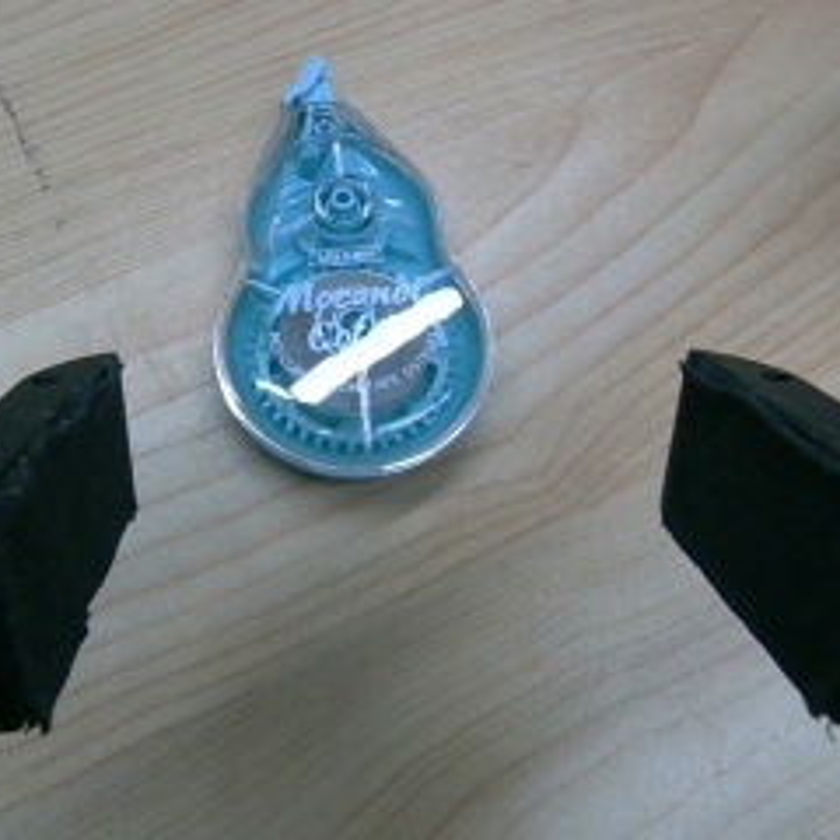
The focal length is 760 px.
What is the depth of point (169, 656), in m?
0.130
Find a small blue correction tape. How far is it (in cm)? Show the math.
Position in the image: (351, 330)
Endpoints: (247, 248), (482, 305)
Size in pixels = sqrt((482 - 247)**2 + (305 - 248)**2) = 242 px
True size ~ 4.7 cm
Depth = focal length * true size / size in pixels = 760 * 4.7 / 242 = 14.8 cm
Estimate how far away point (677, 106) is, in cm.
18.3
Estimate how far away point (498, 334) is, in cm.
15.6
